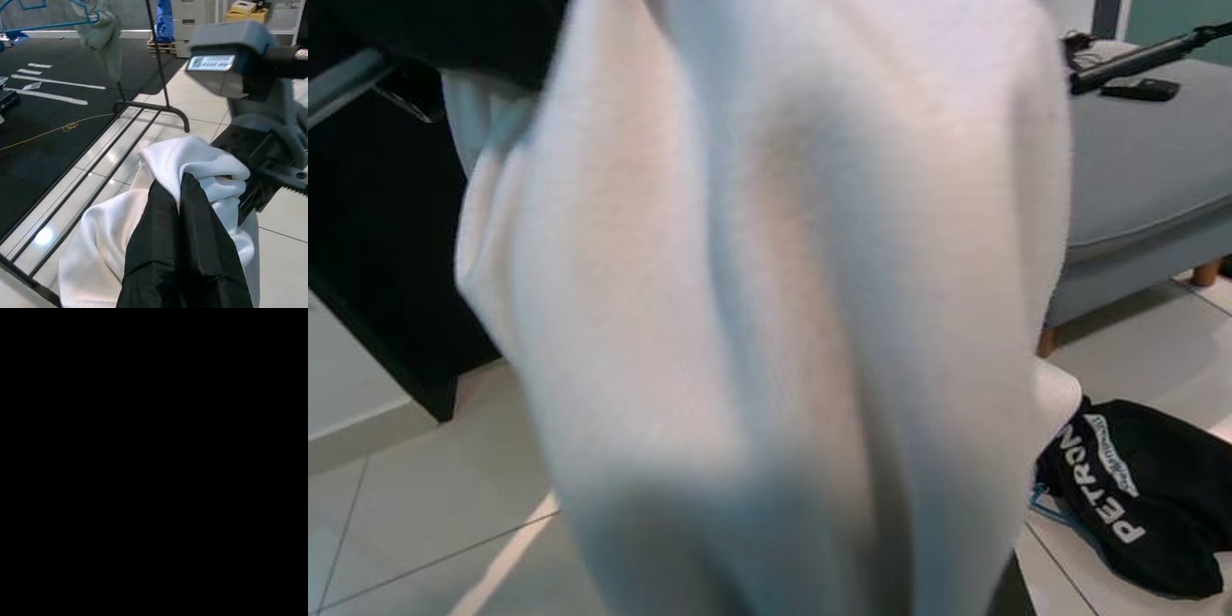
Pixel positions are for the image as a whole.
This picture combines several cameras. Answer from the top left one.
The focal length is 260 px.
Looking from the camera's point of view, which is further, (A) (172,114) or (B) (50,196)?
(A) (172,114)

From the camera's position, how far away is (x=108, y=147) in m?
1.306

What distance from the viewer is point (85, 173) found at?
1239 millimetres

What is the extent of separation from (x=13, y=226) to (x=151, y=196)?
1176 millimetres

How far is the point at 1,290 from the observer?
0.917 metres

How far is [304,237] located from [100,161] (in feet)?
3.039

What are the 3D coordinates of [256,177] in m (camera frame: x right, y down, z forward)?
(0.066, 0.015, 0.166)

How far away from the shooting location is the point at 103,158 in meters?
1.310

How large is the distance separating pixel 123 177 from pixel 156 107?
441 millimetres

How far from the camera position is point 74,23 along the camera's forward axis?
0.897 m

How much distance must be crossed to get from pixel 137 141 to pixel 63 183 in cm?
41.1

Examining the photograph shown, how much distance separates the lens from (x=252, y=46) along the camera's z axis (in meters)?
0.137

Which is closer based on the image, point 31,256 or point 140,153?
point 140,153

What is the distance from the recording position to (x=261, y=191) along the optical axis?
17.0 cm

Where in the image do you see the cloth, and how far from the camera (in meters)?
(193, 160), 0.110 meters

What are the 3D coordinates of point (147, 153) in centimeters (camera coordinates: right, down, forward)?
(-0.3, 0.0, 10.9)

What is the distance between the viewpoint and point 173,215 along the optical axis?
0.241ft

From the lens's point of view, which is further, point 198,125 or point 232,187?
point 198,125
